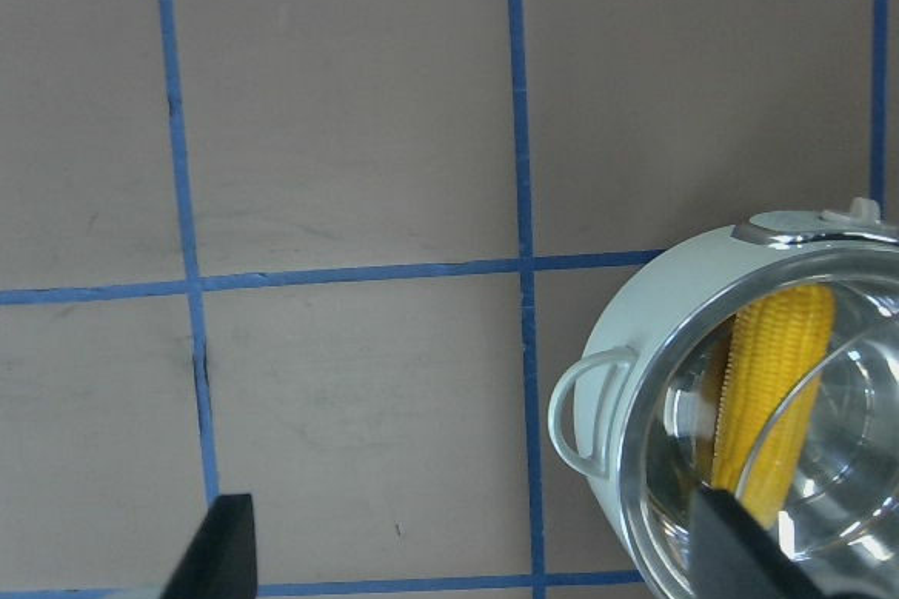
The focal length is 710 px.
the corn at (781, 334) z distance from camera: 41.2 cm.
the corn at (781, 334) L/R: Right.
